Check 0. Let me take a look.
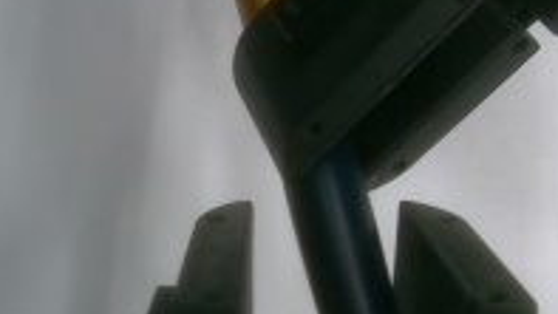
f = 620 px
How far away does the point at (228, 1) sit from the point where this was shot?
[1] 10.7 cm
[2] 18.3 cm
[2] 18.3 cm
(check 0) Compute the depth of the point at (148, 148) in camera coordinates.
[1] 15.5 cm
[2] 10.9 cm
[1] 15.5 cm
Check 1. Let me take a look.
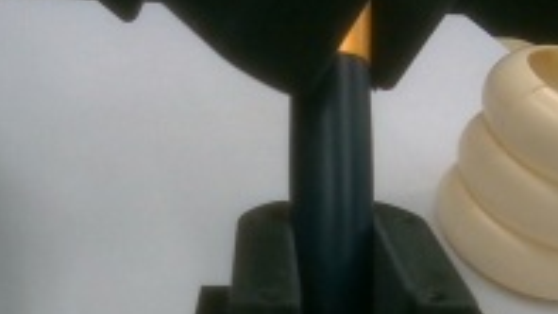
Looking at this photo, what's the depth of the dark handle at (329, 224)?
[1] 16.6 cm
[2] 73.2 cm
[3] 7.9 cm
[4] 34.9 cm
[3] 7.9 cm
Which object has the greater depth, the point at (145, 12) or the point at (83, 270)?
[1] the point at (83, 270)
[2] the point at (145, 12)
[2] the point at (145, 12)
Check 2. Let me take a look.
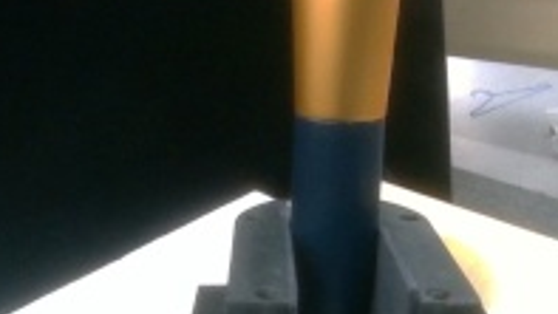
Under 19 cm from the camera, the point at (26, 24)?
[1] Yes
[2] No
[2] No
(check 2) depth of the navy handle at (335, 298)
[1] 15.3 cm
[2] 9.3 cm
[2] 9.3 cm
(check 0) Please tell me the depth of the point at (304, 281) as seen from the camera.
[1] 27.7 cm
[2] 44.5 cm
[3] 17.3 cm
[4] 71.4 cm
[3] 17.3 cm
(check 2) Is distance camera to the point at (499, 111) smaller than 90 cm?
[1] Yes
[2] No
[2] No
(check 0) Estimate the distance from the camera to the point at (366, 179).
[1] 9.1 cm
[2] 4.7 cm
[1] 9.1 cm
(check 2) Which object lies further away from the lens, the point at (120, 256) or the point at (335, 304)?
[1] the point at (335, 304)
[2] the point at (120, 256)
[2] the point at (120, 256)
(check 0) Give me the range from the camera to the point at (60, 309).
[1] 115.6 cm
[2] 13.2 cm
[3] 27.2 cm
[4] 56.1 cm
[2] 13.2 cm
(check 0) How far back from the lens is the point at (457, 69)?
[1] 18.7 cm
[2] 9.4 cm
[2] 9.4 cm
